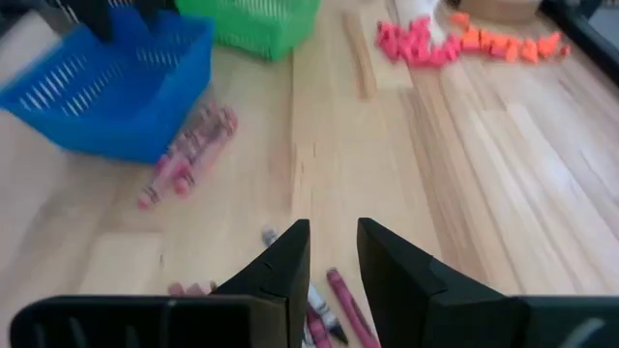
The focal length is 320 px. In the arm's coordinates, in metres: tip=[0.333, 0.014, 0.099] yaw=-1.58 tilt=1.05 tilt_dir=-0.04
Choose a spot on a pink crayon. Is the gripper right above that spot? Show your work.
Pink crayon: pixel (362, 327)
Going straight down, the gripper lands at: (315, 316)
Gap right in the image ≈ 0.028 m
Gap up in the image ≈ -0.005 m
Image right, in the arm's axes = (cos(yaw), sin(yaw)) = (cos(-1.58), sin(-1.58)) = (-0.009, -1.000)
Image up, in the arm's axes = (-sin(yaw), cos(yaw)) = (1.000, -0.009)
Move = gap right × image right + gap up × image up = 0.028 × (-0.009, -1.000) + (-0.005) × (1.000, -0.009) = (-0.005, -0.028) m
Goal = tip + move = (0.333, 0.014) + (-0.005, -0.028) = (0.328, -0.014) m
Length of the move = √((-0.005)² + (-0.028)²) = 0.028 m
Lined up (within 0.02 m)? 0.028 ≥ 0.02, so no
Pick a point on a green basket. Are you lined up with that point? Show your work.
Green basket: pixel (261, 25)
Going straight down, the gripper lands at: (315, 316)
Gap right in the image ≈ -0.056 m
Gap up in the image ≈ 0.267 m
Image right, in the arm's axes = (cos(yaw), sin(yaw)) = (cos(-1.58), sin(-1.58)) = (-0.009, -1.000)
Image up, in the arm's axes = (-sin(yaw), cos(yaw)) = (1.000, -0.009)
Move = gap right × image right + gap up × image up = -0.056 × (-0.009, -1.000) + 0.267 × (1.000, -0.009) = (0.268, 0.054) m
Goal = tip + move = (0.333, 0.014) + (0.268, 0.054) = (0.601, 0.068) m
Length of the move = √(0.268² + 0.054²) = 0.273 m
Lined up (within 0.02 m)? 0.273 ≥ 0.02, so no
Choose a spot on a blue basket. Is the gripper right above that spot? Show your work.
Blue basket: pixel (103, 96)
Going straight down, the gripper lands at: (315, 316)
Gap right in the image ≈ -0.206 m
Gap up in the image ≈ 0.198 m
Image right, in the arm's axes = (cos(yaw), sin(yaw)) = (cos(-1.58), sin(-1.58)) = (-0.009, -1.000)
Image up, in the arm's axes = (-sin(yaw), cos(yaw)) = (1.000, -0.009)
Move = gap right × image right + gap up × image up = -0.206 × (-0.009, -1.000) + 0.198 × (1.000, -0.009) = (0.200, 0.204) m
Goal = tip + move = (0.333, 0.014) + (0.200, 0.204) = (0.533, 0.218) m
Length of the move = √(0.200² + 0.204²) = 0.286 m
Lined up (within 0.02 m)? 0.286 ≥ 0.02, so no
